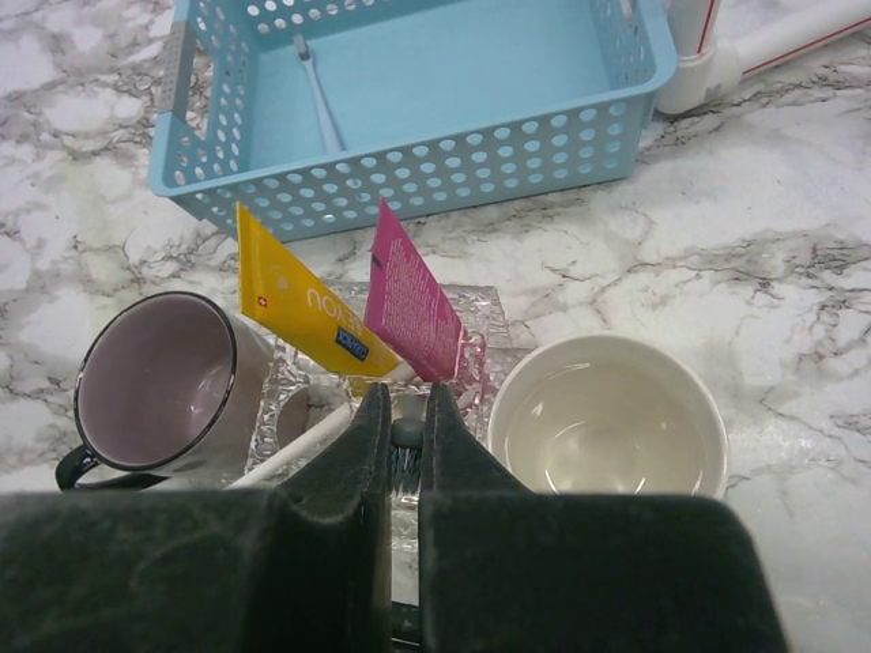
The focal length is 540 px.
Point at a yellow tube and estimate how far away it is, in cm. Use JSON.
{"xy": [302, 317], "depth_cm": 20.6}
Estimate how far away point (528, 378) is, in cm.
20.4
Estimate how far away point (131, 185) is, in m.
0.43
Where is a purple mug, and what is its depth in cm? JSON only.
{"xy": [161, 385], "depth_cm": 30.5}
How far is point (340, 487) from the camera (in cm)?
8.0
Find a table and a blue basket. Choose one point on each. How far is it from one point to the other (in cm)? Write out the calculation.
Table: at (762, 245), depth: about 29.9 cm
Blue basket: at (449, 169), depth: about 30.8 cm
Difference in the image plane: about 18.3 cm
Depth difference = 30.8 - 29.9 = 0.9 cm
Distance = sqrt(difference in the image plane^2 + depth difference^2) = sqrt(18.3^2 + 0.9^2) = 18.3 cm
